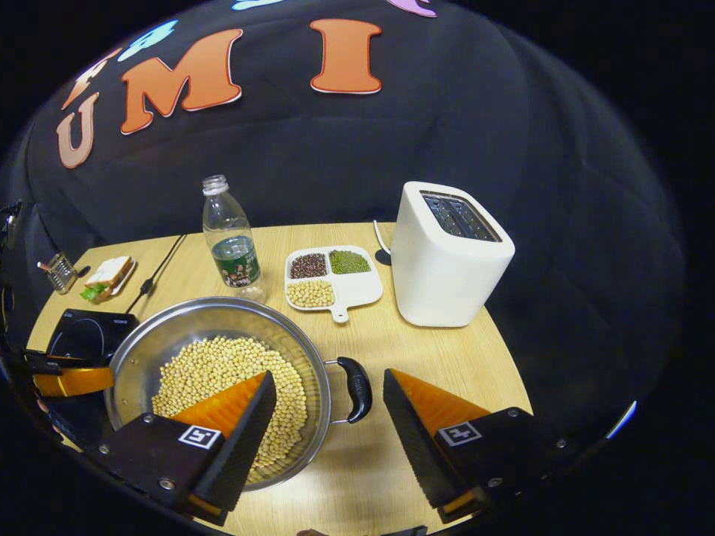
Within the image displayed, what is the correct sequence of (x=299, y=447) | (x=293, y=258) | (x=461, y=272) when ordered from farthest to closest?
(x=293, y=258), (x=461, y=272), (x=299, y=447)

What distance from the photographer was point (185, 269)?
0.391 meters

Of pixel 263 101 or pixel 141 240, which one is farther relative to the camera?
pixel 141 240

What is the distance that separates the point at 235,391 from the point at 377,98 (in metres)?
0.622

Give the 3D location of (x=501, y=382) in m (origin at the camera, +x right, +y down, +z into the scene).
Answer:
(0.204, 0.171, 0.246)

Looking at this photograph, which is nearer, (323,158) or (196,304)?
(196,304)

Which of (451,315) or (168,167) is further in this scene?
(168,167)

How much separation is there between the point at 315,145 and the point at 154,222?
507 mm

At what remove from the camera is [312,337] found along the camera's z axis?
0.297 m

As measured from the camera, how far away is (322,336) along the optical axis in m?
0.301

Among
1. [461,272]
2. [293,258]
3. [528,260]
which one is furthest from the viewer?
[528,260]

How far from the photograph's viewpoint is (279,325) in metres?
0.228

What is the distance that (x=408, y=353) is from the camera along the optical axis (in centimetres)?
28.6

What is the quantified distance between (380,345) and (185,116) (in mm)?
666

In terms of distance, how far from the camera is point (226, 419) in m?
0.070

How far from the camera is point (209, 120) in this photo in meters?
0.364

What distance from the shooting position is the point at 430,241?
9.73 inches

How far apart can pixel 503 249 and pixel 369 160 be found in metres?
0.432

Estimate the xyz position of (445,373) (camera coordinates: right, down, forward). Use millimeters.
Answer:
(116, 149, 263)

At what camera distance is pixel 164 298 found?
1.063 ft

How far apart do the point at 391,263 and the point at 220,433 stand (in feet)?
1.359

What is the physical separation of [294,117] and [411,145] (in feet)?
0.966

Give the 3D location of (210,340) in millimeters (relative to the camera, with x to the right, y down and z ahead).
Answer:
(-186, 107, 250)
